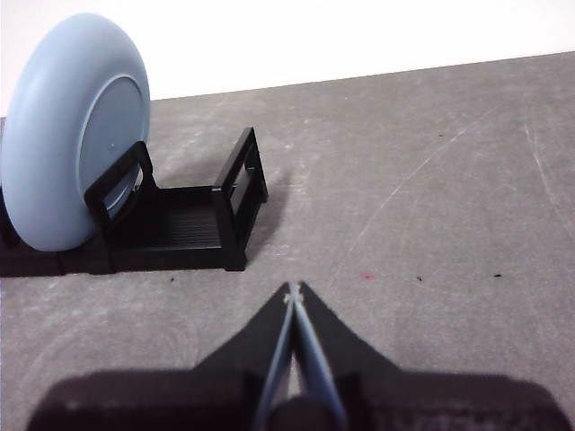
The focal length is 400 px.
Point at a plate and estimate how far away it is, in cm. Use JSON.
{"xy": [78, 111], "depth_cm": 27.7}
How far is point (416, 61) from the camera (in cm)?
71.5
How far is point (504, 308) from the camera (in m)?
0.260
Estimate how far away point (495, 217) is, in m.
0.337
